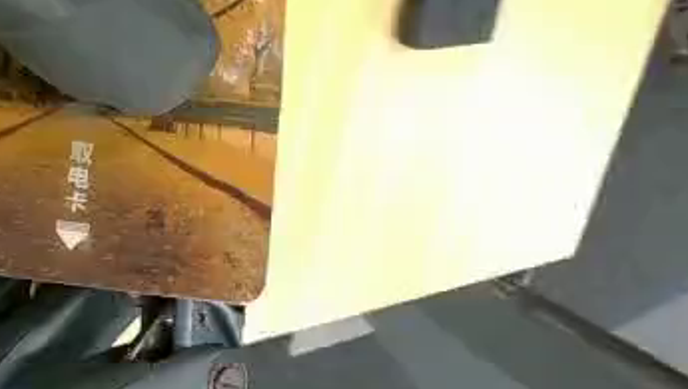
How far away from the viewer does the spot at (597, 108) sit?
52.5 centimeters.
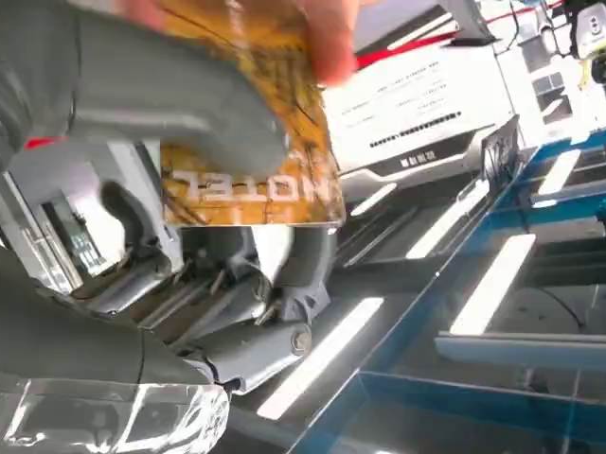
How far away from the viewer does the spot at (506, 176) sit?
465.5 centimeters.
